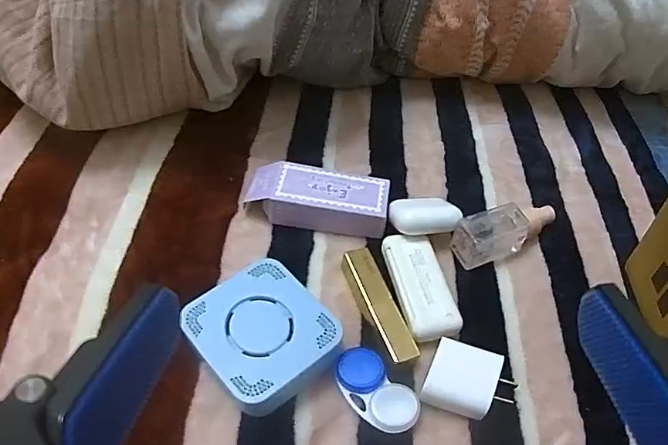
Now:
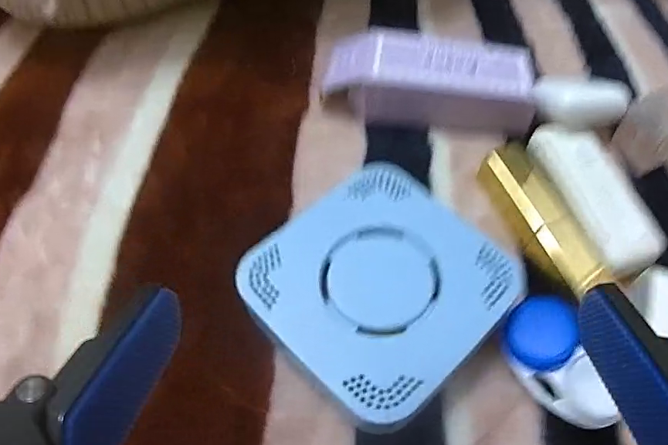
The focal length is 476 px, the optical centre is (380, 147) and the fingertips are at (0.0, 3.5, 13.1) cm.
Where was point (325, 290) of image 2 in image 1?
[227, 329]
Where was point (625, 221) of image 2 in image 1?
[433, 305]
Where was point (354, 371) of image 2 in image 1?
[236, 373]
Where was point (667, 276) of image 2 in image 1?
[452, 345]
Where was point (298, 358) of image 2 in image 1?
[211, 367]
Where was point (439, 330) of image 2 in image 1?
[288, 357]
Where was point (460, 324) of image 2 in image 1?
[300, 355]
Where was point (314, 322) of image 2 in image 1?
[220, 346]
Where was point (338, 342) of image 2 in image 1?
[231, 358]
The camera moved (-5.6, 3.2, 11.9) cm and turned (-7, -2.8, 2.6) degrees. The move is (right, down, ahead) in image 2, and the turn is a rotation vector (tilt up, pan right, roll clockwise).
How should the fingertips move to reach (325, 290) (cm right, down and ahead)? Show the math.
In image 1: (227, 329)
Lens distortion: too large to triangulate
Estimated depth ≈ 15.7 cm
Right of the camera ≈ -1.9 cm
Down from the camera ≈ 4.9 cm
Offset = (right, down, depth) - fingertips = (-1.9, 4.9, 15.7) - (0.0, 3.5, 13.1) = (-1.9, 1.4, 2.6) cm
Is that point where the fingertips would close? no
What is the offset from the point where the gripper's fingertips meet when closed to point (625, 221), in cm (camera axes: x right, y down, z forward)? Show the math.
In image 1: (433, 305)
Lens distortion: too large to triangulate
Estimated depth ≈ 19.2 cm
Right of the camera ≈ 11.1 cm
Down from the camera ≈ 3.3 cm
Offset = (right, down, depth) - fingertips = (11.1, 3.3, 19.2) - (0.0, 3.5, 13.1) = (11.1, -0.2, 6.1) cm
Is that point where the fingertips would close? no
